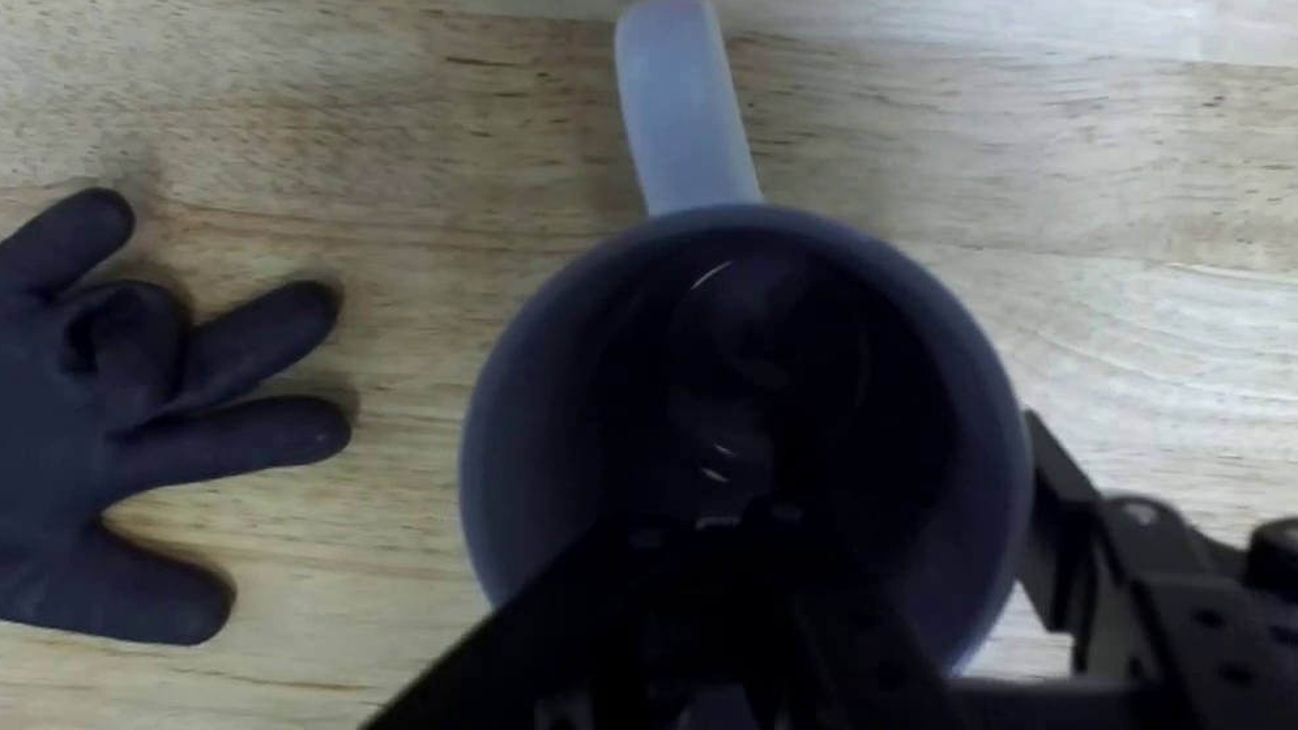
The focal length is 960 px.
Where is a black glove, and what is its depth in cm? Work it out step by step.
Pixel: (15, 434)
Endpoints: (81, 632), (139, 281)
Size in pixels = sqrt((139 - 81)**2 + (632 - 281)**2) = 356 px
Actual size ~ 10.6 cm
Depth = focal length * actual size / size in pixels = 960 * 10.6 / 356 = 28.6 cm
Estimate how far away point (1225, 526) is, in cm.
26.6
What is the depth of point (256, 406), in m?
0.266
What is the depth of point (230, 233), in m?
0.270
